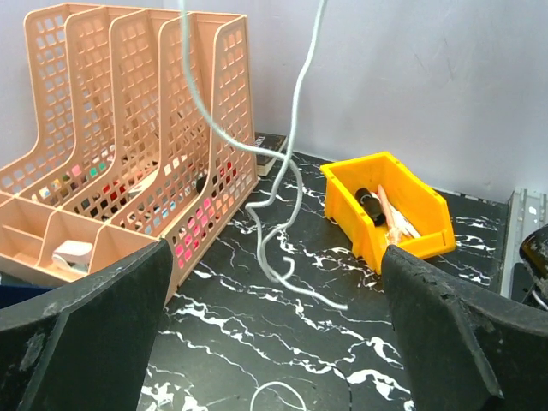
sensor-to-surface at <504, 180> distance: 62.1 centimetres
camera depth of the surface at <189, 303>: 46.3 centimetres
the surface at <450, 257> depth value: 51.2 centimetres
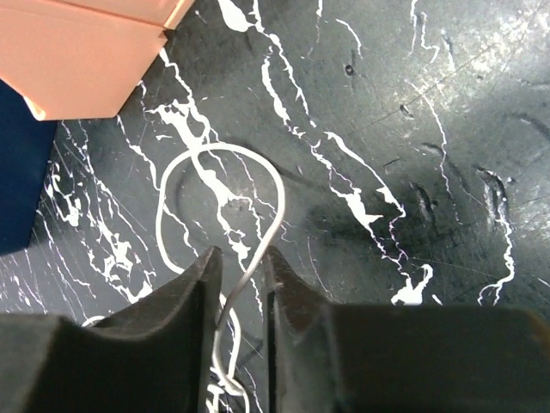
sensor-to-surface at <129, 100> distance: 20.2 centimetres
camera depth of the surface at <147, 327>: 6.6 centimetres
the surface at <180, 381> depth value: 6.6 centimetres
